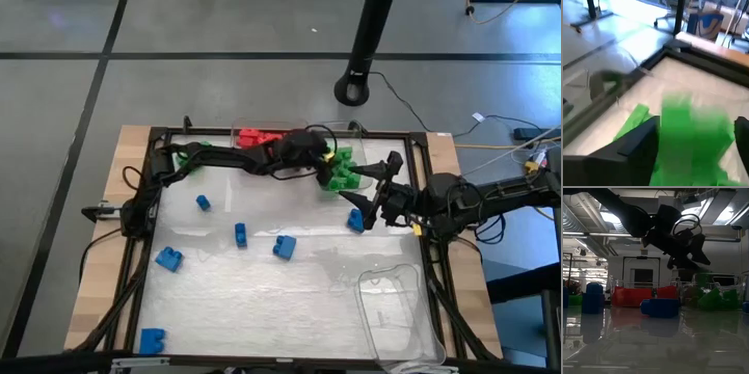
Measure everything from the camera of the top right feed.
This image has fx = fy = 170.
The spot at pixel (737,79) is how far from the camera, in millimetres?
373 mm
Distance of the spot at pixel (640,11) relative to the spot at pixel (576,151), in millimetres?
3104 mm
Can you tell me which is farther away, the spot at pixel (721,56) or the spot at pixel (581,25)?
the spot at pixel (581,25)
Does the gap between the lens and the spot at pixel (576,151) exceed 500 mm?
no
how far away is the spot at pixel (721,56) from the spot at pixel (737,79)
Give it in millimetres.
91 mm
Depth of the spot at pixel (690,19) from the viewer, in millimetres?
1877 mm
